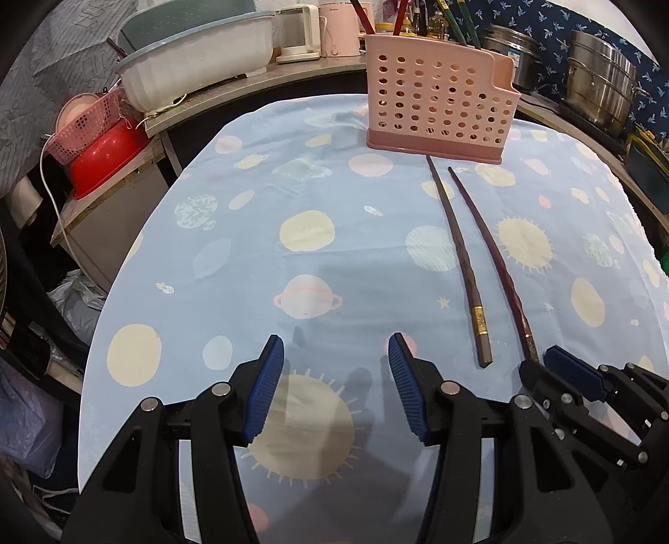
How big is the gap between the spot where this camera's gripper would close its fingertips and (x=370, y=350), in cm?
3.0

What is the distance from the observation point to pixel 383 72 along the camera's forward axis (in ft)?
0.689

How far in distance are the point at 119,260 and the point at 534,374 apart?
77.5cm

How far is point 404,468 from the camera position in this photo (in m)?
0.103

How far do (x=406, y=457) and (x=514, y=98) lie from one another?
35.2 centimetres

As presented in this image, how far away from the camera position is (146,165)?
0.417m

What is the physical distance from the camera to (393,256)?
0.188 metres

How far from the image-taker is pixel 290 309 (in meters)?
0.167

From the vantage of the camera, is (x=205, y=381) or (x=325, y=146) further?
(x=325, y=146)

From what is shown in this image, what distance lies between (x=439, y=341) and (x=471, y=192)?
0.168m

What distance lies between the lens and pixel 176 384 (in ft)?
0.447

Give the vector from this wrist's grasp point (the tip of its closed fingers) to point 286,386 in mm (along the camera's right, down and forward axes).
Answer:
(-27, 31, 5)

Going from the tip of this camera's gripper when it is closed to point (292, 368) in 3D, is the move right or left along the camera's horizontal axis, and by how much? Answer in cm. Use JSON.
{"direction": "left", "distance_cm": 2.5}

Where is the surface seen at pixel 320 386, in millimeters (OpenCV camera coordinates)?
(-8, 64, 136)

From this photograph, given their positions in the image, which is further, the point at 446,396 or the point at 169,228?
the point at 169,228

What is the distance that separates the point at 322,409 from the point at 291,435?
0.023m

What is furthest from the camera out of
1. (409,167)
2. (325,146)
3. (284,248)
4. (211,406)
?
(325,146)

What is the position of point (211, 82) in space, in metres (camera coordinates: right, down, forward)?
(-0.297, -0.456, 0.442)

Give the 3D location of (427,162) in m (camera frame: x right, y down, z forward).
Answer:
(0.107, -0.125, 0.264)

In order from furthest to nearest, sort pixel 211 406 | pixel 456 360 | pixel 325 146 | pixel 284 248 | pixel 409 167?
pixel 325 146 → pixel 409 167 → pixel 284 248 → pixel 456 360 → pixel 211 406

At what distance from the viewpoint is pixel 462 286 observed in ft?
0.551

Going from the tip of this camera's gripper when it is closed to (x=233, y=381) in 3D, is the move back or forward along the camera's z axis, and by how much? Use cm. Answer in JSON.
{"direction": "back", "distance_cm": 4.7}

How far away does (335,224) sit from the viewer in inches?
8.33

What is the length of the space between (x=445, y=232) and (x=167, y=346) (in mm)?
235

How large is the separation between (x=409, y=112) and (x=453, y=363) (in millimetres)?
259

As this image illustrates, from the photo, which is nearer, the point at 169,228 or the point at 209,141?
the point at 169,228

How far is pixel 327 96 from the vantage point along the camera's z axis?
0.368m
